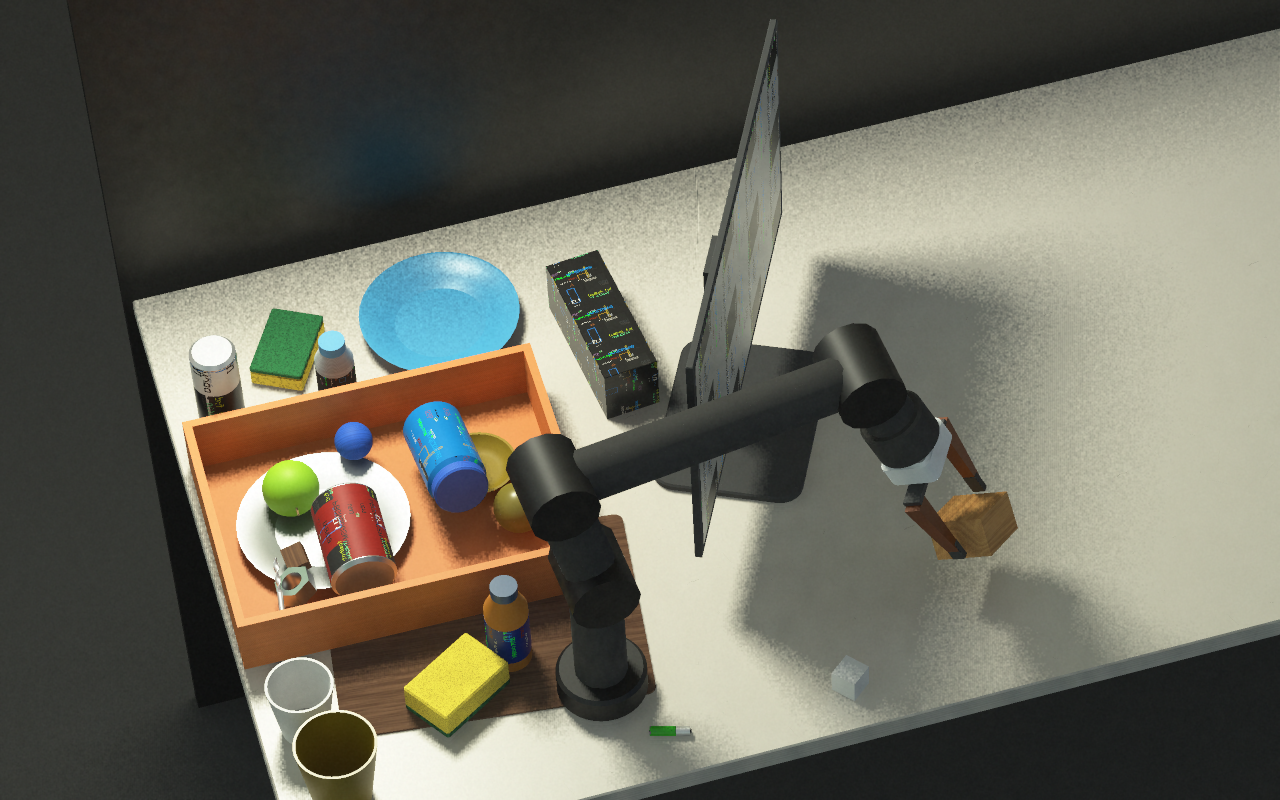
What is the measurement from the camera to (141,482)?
6411mm

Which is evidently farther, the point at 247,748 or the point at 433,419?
the point at 247,748

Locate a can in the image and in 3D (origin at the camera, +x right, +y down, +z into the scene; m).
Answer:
(215, 376), at (-0.471, -0.026, 5.326)

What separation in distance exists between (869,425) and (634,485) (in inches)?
10.76

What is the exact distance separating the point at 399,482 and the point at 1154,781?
47.10 inches

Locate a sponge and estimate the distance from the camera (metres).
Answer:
[456,685], 5.139 metres

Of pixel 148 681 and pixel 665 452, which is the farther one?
pixel 148 681

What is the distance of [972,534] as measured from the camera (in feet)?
16.900

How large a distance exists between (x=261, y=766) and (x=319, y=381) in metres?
0.849

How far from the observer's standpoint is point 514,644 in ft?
16.920

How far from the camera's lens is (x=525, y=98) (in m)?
5.497

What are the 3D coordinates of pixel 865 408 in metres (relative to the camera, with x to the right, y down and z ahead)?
(0.235, 0.009, 4.993)

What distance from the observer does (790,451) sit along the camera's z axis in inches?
211.29

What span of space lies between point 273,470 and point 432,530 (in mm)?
188

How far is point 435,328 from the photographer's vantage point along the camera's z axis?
18.088ft

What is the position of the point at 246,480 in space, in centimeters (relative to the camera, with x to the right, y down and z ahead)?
(-44.1, 9.0, 537.7)

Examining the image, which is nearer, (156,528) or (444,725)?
(444,725)

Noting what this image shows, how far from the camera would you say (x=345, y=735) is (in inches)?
199.86

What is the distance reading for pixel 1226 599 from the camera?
5.221 metres
